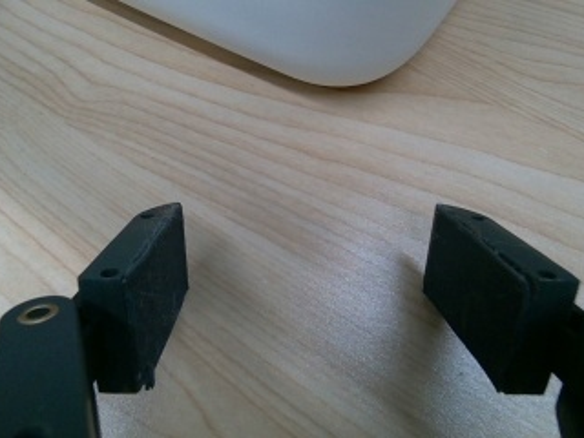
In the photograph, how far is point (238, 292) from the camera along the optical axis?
0.104 m

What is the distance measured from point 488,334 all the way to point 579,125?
10.3 cm

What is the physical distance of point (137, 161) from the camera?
12.2 cm

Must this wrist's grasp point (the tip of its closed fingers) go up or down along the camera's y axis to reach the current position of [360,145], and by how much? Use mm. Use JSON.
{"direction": "up", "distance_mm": 30}

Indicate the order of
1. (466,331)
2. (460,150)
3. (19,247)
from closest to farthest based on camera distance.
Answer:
(466,331)
(19,247)
(460,150)

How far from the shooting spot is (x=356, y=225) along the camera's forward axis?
0.377ft

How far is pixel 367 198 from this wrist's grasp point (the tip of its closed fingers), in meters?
0.023

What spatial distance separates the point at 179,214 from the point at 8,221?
0.064m

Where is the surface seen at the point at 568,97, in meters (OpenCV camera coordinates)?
(0.097, -0.043, 0.143)

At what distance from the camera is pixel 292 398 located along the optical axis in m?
0.092

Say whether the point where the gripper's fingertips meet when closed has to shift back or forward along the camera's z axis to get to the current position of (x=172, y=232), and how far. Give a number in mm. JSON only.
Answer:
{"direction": "back", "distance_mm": 35}

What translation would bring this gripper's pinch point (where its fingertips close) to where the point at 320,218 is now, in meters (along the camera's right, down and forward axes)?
(0.004, -0.007, 0.003)

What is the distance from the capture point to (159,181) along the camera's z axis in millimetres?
119

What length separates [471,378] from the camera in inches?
3.78

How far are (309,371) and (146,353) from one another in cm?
4.5

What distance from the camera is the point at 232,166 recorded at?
123 mm

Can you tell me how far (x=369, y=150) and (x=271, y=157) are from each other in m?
0.032

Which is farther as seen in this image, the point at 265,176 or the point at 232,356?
the point at 265,176

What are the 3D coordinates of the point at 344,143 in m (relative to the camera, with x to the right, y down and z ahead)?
(0.017, -0.024, 0.129)

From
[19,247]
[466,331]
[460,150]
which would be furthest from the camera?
[460,150]

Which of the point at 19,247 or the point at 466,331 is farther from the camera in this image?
the point at 19,247

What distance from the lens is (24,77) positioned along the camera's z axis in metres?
0.138

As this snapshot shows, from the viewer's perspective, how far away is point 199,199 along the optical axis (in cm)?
11.7

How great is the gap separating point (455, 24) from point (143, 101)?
125mm

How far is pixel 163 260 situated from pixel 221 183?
2.02 inches

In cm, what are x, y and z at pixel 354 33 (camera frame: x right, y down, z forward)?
(1.8, -5.4, 11.7)

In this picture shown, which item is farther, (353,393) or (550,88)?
(550,88)
